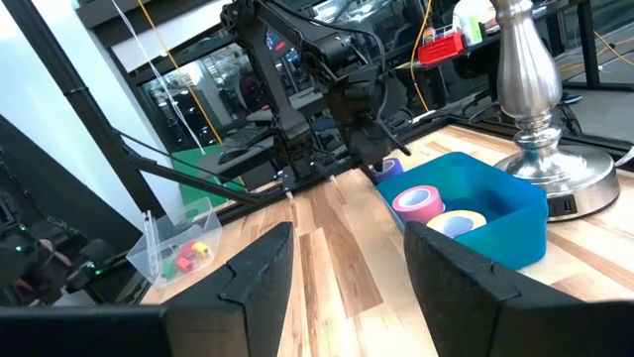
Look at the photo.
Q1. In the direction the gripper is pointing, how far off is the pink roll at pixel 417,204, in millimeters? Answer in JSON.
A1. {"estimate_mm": 230}

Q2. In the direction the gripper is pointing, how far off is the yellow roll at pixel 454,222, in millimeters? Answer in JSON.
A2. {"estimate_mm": 203}

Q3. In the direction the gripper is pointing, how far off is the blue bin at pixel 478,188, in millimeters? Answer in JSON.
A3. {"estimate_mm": 291}

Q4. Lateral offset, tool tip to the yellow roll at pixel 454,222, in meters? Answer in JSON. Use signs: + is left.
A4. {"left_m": -0.125}

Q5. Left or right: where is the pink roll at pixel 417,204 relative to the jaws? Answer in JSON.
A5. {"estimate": "right"}

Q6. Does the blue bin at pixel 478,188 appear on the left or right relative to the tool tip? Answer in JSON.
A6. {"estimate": "right"}

